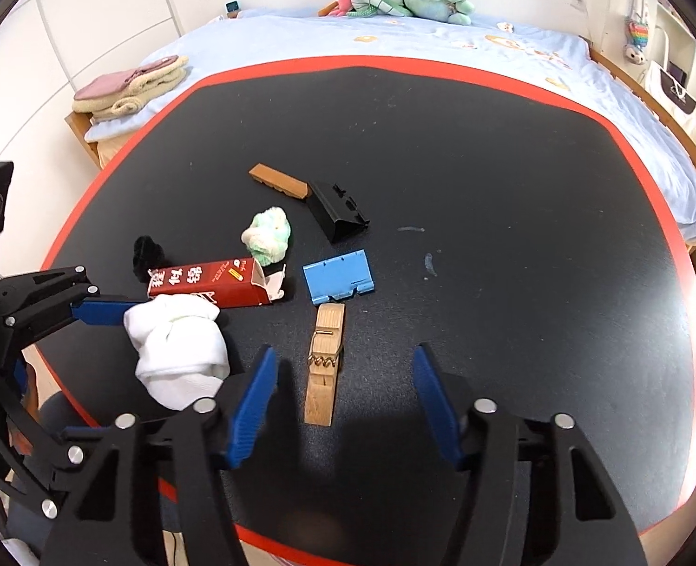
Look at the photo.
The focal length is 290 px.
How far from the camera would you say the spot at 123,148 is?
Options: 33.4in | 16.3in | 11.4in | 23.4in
11.4in
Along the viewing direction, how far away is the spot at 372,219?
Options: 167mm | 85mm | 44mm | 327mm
167mm
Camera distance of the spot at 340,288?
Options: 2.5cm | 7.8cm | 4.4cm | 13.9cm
13.9cm
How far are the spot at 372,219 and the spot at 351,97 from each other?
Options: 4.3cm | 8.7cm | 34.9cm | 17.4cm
17.4cm
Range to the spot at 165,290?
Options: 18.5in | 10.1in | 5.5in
5.5in
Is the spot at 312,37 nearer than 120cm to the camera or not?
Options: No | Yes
Yes
